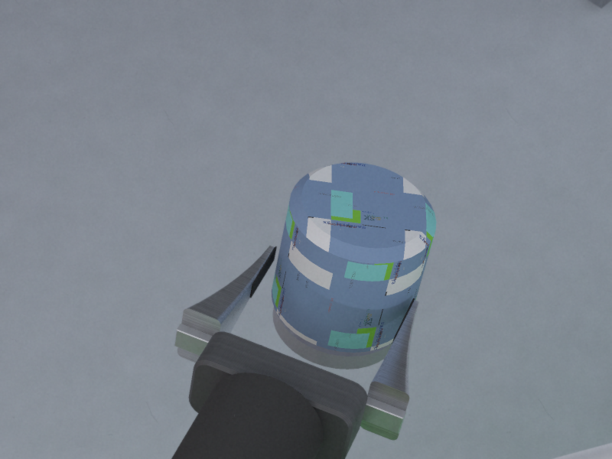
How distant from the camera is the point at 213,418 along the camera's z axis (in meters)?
0.796

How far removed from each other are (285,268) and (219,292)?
0.049 m

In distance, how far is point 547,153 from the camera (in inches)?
91.54

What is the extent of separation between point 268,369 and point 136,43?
168.3cm

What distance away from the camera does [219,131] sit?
2349 mm

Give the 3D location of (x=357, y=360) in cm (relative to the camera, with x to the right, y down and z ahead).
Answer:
(3.0, 7.7, 93.3)

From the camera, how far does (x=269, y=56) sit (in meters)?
2.444

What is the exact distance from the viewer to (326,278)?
0.888 metres

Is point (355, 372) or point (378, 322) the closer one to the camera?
point (378, 322)

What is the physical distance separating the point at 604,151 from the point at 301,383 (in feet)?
5.158

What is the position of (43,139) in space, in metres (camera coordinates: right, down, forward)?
(-0.384, -0.131, 2.340)

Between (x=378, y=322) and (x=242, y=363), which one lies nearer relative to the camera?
(x=242, y=363)

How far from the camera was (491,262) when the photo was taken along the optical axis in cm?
220.3

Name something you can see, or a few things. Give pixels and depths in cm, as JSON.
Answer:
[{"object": "jar", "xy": [349, 263], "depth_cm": 87.5}]

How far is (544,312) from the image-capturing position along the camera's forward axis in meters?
2.152

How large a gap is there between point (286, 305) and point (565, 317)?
1279mm

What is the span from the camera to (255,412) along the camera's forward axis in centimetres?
79.5

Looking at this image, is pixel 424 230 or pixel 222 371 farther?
pixel 424 230
